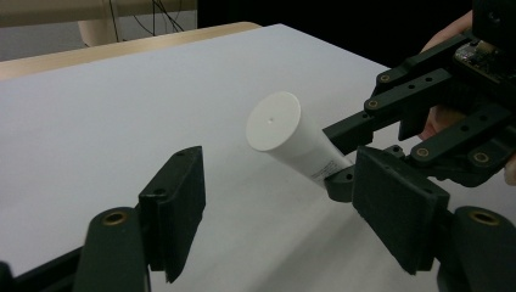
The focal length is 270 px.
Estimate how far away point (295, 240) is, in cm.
19.3
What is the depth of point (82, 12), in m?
1.352
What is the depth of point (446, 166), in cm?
12.4
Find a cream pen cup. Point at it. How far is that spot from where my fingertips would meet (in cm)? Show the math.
Where the fingertips would meet: at (280, 163), depth: about 11.4 cm
Cream pen cup: at (284, 134), depth: about 9.8 cm
Ahead = object depth - fingertip depth = 9.8 - 11.4 = -1.6 cm
Right of the fingertips: about 0.0 cm
Down from the fingertips: about -1.2 cm
Distance = sqrt(ahead^2 + right^2 + down^2) = sqrt((-1.6)^2 + 0.0^2 + (-1.2)^2) = 2.0 cm
